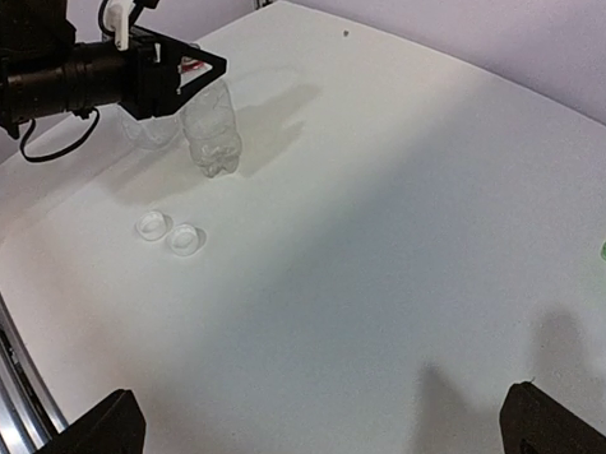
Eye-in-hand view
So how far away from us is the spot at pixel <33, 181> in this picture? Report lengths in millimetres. I'd estimate 531 millimetres.
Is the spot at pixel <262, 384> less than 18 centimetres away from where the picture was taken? nope
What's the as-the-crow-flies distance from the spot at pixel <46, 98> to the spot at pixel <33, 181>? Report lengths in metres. About 0.302 metres apart.
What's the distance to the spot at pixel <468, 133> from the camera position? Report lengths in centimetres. The camera is 51.1 centimetres from the spot at pixel <468, 133>.
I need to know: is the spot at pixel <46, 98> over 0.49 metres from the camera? nope
